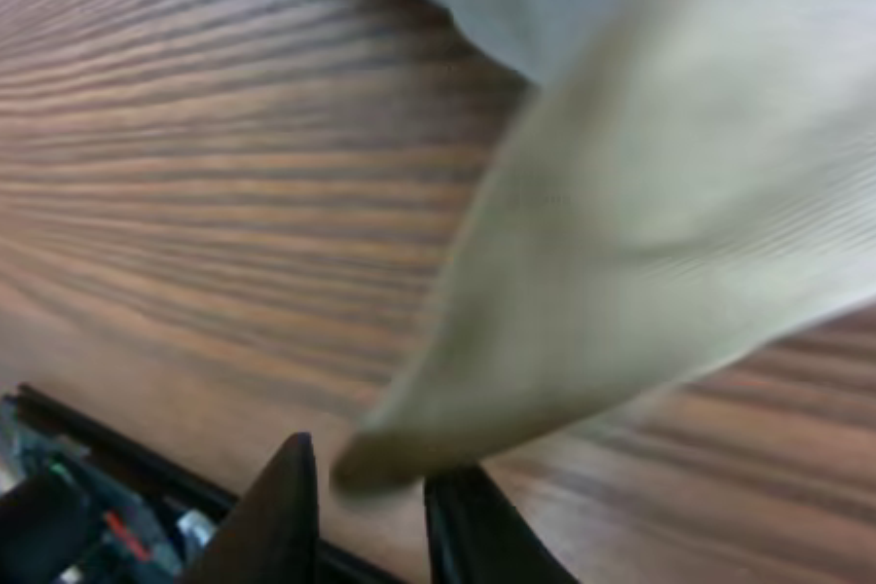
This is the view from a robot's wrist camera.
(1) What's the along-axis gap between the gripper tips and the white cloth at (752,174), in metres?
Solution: About 0.02 metres
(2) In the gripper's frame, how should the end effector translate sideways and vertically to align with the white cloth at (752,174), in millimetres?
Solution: 56 millimetres right, then 39 millimetres up
